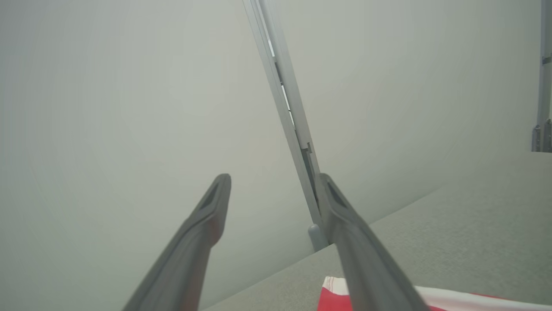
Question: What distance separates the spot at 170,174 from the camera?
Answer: Approximately 0.534 m.

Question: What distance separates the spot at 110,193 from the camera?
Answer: Approximately 0.503 m.

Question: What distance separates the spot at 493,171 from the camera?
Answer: Approximately 0.481 m.

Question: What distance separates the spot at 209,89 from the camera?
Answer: Approximately 0.514 m.

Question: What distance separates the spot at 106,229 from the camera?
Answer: Approximately 0.518 m.

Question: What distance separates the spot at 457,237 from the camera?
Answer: Approximately 0.332 m.

